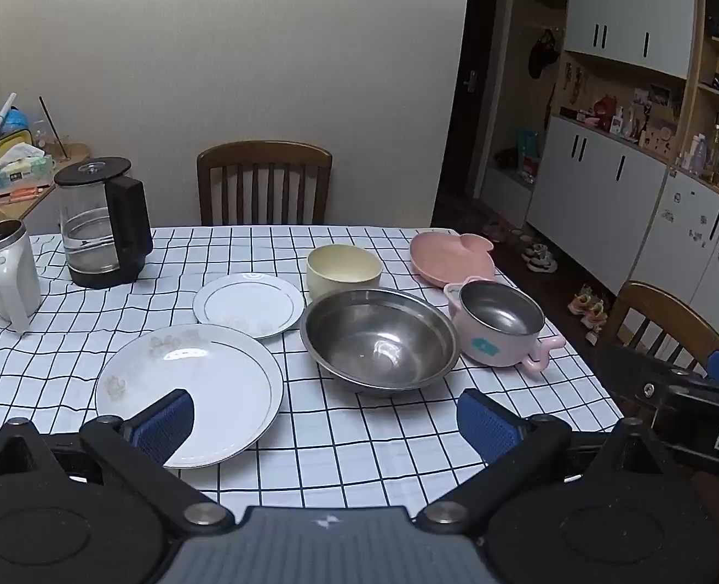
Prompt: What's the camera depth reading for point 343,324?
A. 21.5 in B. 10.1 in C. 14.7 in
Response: A.

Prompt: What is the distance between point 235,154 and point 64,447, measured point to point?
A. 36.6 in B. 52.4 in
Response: B.

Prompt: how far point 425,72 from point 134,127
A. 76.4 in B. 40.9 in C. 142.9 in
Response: B.

